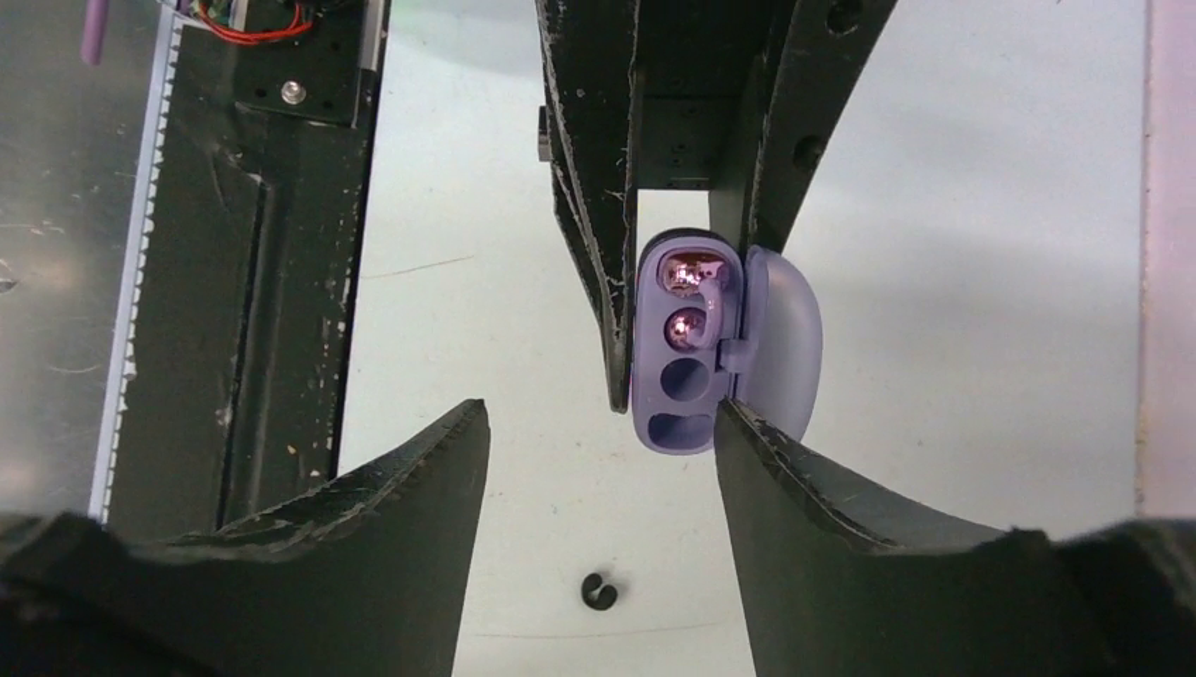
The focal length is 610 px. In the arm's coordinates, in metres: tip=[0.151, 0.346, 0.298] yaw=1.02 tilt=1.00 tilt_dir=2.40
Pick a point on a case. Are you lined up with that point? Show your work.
Case: at (684, 354)
Going straight down, the gripper lands at: (491, 401)
Error right in the image ≈ 0.024 m
Error up in the image ≈ 0.014 m
Image right, in the arm's axes = (cos(yaw), sin(yaw)) = (cos(1.02), sin(1.02)) = (0.523, 0.852)
Image up, in the arm's axes = (-sin(yaw), cos(yaw)) = (-0.852, 0.523)
Move = error right × image right + error up × image up = 0.024 × (0.523, 0.852) + 0.014 × (-0.852, 0.523) = (0.001, 0.028) m
Goal = tip + move = (0.151, 0.346) + (0.001, 0.028) = (0.152, 0.374) m
Distance to move = √(0.001² + 0.028²) = 0.028 m
Lined up (within 0.02 m)? 0.028 ≥ 0.02, so no
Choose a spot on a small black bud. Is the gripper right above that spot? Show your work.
Small black bud: at (601, 594)
Going straight down, the gripper lands at: (491, 401)
Error right in the image ≈ 0.078 m
Error up in the image ≈ -0.136 m
Image right, in the arm's axes = (cos(yaw), sin(yaw)) = (cos(1.02), sin(1.02)) = (0.523, 0.852)
Image up, in the arm's axes = (-sin(yaw), cos(yaw)) = (-0.852, 0.523)
Move = error right × image right + error up × image up = 0.078 × (0.523, 0.852) + (-0.136) × (-0.852, 0.523) = (0.157, -0.005) m
Goal = tip + move = (0.151, 0.346) + (0.157, -0.005) = (0.308, 0.341) m
Distance to move = √(0.157² + (-0.005)²) = 0.157 m
Lined up (within 0.02 m)? 0.157 ≥ 0.02, so no
